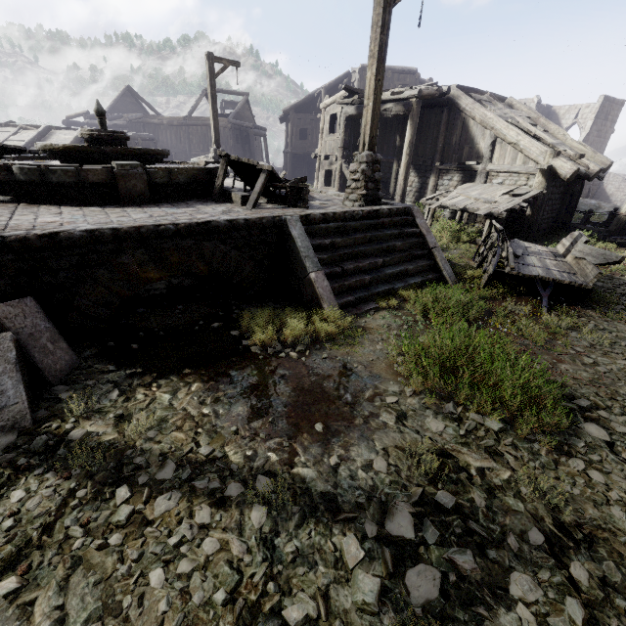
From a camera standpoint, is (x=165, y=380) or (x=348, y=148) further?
(x=348, y=148)

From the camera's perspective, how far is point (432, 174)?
611 inches

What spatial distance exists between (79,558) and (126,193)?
6.62 meters

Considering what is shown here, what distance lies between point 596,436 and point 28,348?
6.60 metres

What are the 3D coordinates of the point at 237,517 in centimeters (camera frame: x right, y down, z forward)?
(-61, 166, 254)

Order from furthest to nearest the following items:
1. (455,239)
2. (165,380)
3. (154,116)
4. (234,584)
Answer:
(154,116) → (455,239) → (165,380) → (234,584)

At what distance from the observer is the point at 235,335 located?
198 inches

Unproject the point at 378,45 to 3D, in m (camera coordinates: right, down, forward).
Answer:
(1.38, -5.67, 6.63)

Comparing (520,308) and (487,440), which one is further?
(520,308)

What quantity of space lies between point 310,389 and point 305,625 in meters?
2.23

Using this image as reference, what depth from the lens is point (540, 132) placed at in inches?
547

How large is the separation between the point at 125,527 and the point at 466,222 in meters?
15.9

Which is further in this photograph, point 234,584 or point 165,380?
point 165,380

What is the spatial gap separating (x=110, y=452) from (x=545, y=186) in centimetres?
1533

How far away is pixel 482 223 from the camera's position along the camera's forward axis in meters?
13.4

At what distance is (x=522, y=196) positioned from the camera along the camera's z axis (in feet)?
38.1

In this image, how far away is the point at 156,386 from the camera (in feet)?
12.7

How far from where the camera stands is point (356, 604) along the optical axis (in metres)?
2.05

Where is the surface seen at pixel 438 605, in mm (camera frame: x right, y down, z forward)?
(840, 1958, 2092)

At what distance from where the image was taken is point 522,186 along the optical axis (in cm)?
1264

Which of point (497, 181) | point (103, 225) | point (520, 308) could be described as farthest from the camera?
point (497, 181)

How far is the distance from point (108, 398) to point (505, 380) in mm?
4810

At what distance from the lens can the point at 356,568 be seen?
89.0 inches
